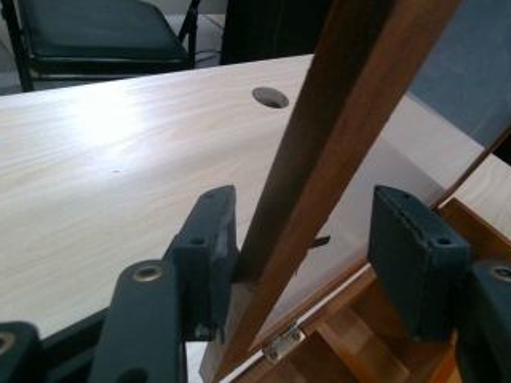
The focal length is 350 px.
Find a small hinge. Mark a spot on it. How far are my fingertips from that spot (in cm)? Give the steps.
Where the fingertips would meet: at (299, 214), depth ~ 11.4 cm
Small hinge: at (283, 345), depth ~ 17.3 cm
Forward = object depth - fingertip depth = 17.3 - 11.4 = 5.9 cm
Right of the fingertips ~ -0.3 cm
Down from the fingertips ~ 7.0 cm
Total distance = sqrt(forward**2 + right**2 + down**2) = sqrt(5.9**2 + (-0.3)**2 + 7.0**2) = 9.2 cm
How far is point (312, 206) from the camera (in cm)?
6.7
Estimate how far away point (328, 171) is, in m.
0.06
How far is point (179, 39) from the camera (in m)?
1.01
